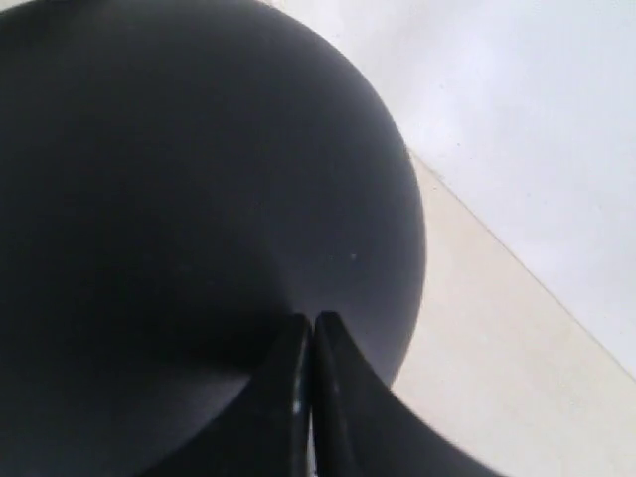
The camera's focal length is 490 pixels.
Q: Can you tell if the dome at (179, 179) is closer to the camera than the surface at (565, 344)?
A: yes
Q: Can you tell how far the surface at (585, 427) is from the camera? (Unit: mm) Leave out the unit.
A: 588
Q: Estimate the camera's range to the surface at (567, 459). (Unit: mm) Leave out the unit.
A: 565
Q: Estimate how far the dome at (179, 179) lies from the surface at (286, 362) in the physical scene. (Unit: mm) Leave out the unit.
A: 46
